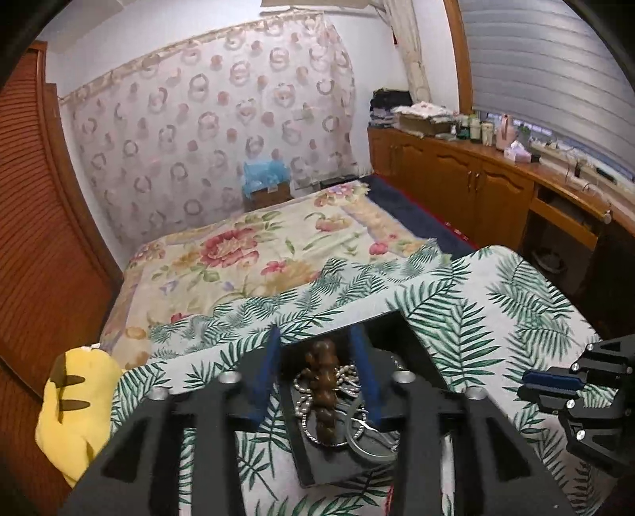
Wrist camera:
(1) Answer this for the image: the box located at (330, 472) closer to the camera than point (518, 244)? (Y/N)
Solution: Y.
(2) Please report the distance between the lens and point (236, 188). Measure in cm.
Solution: 181.8 cm or so.
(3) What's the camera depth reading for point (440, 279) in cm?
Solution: It's 31.5 cm away.
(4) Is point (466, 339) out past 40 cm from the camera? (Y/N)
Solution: N.
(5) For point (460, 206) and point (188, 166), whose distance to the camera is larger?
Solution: Point (188, 166) sits farther back.
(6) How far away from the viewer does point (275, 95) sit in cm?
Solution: Around 150.2 cm.
